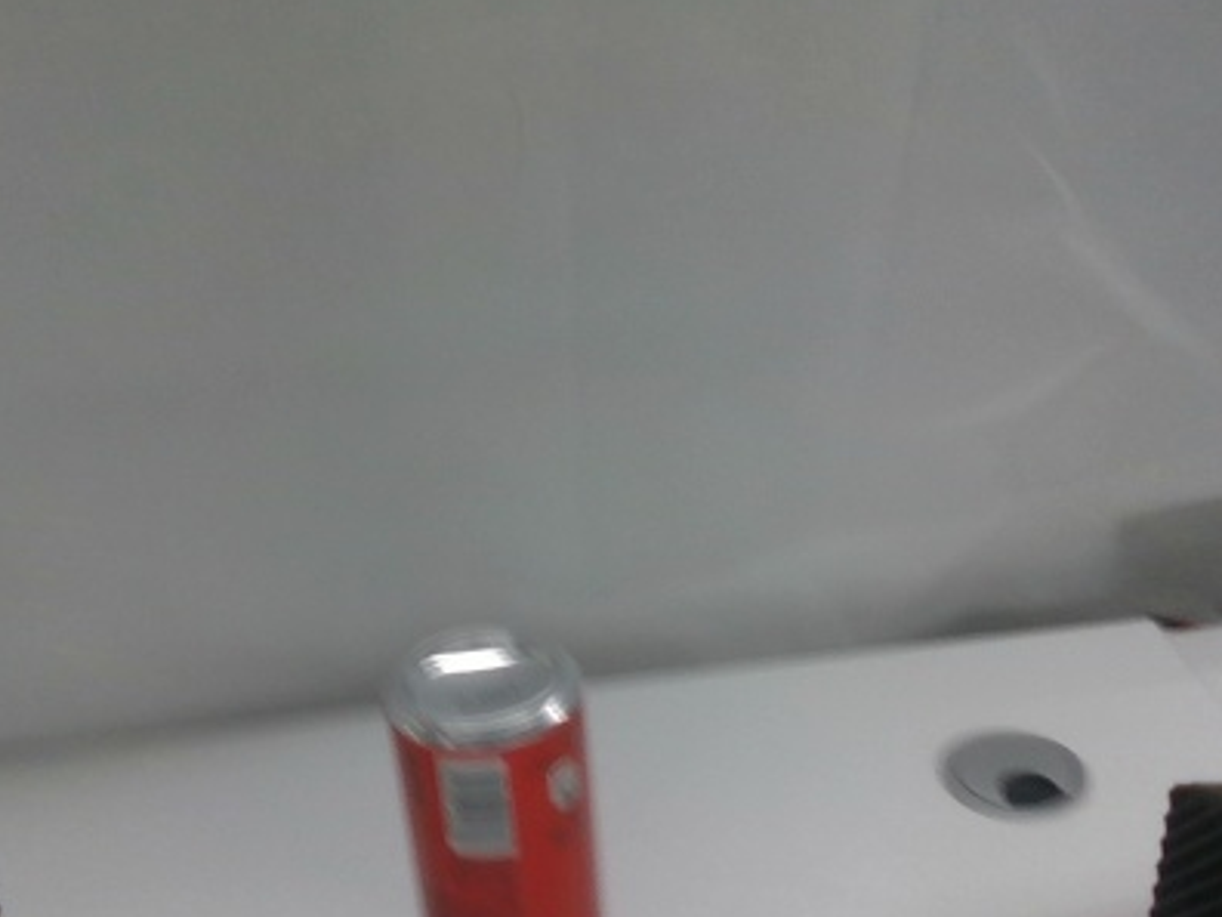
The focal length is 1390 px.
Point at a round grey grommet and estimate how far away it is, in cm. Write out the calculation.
Pixel: (1013, 776)
Opposite edges: (942, 774), (1084, 774)
Apparent span = 1084 - 942 = 142 px
True span ≈ 5.3 cm
Depth = focal length × true span / apparent span = 1390 × 5.3 / 142 = 51.9 cm
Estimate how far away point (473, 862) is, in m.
0.378
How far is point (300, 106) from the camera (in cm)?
53.2
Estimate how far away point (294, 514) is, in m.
0.607
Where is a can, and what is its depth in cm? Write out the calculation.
Pixel: (486, 702)
Opposite edges: (417, 861), (589, 843)
Apparent span = √((589 - 417)² + (861 - 843)²) = 173 px
True span ≈ 4.8 cm
Depth = focal length × true span / apparent span = 1390 × 4.8 / 173 = 38.6 cm
